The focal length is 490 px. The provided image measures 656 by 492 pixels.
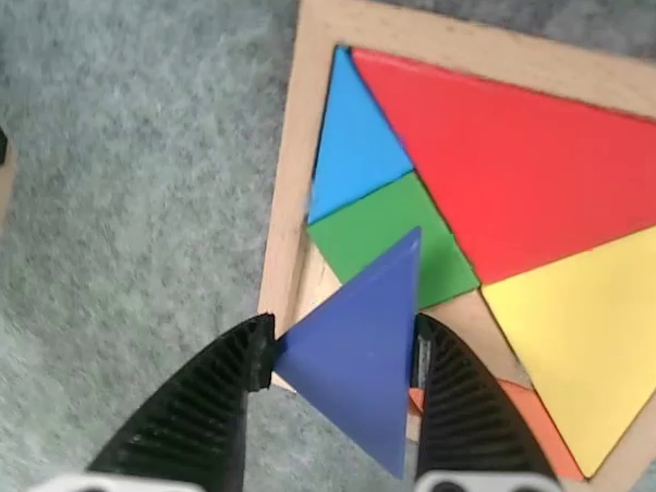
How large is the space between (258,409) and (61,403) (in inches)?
3.95

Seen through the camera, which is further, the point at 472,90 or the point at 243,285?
the point at 243,285

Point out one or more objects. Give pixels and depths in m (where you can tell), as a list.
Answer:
- dark blue triangle [359,371]
- green square [380,223]: 0.138 m
- large red triangle [517,175]: 0.123 m
- large yellow triangle [593,329]: 0.138 m
- light blue triangle [353,154]: 0.131 m

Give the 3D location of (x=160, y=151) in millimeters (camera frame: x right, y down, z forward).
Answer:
(-52, -29, 153)

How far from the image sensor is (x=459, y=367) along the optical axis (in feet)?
0.354

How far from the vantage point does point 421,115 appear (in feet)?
0.400

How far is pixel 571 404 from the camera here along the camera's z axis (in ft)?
0.493

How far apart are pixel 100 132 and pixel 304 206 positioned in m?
0.069

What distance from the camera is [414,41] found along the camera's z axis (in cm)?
11.4

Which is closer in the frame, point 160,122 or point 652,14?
point 652,14

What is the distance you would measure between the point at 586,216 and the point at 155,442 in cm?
10.9

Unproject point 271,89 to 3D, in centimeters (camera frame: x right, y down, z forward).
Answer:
(-1.5, -4.3, 13.6)

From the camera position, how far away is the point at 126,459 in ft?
0.262

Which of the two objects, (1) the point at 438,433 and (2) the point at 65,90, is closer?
(1) the point at 438,433

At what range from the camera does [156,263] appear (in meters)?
0.175

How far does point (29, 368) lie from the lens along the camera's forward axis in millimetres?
223

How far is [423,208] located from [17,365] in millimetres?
200

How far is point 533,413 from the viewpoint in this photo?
0.156 m
